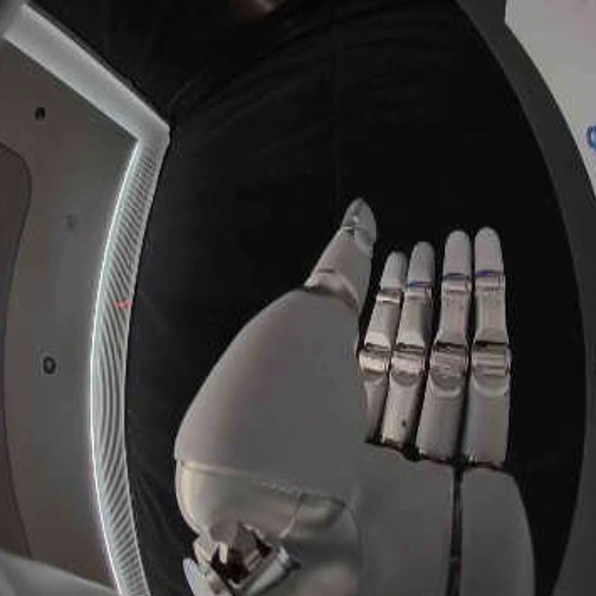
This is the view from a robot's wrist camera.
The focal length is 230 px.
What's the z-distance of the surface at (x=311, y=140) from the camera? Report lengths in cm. roughly 78.7 cm
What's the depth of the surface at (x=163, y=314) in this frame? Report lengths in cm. roughly 104.5 cm
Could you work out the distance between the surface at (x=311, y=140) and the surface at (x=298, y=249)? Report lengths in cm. roughly 36.0 cm
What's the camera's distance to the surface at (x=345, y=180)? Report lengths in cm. roughly 68.7 cm
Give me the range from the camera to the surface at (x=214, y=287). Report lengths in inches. roughly 34.8 in
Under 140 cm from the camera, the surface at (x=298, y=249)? yes
